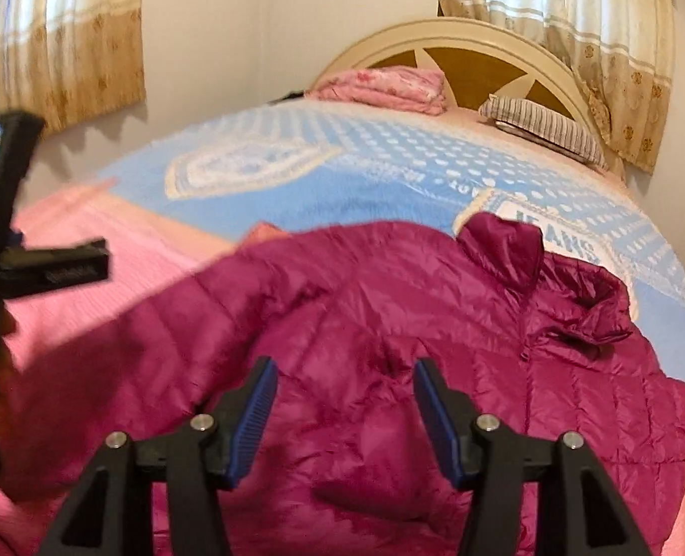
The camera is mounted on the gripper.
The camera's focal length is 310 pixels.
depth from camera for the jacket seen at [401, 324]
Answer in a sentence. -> It's 22.4 centimeters away.
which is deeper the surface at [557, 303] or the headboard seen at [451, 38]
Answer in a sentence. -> The headboard seen at [451, 38] is deeper.
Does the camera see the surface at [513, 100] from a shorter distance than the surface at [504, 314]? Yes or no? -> No
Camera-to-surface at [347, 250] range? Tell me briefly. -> Around 28.3 centimeters.
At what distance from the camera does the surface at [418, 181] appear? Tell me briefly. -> Roughly 50.8 centimeters.
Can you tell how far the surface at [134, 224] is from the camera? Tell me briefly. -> Roughly 36.8 centimeters.
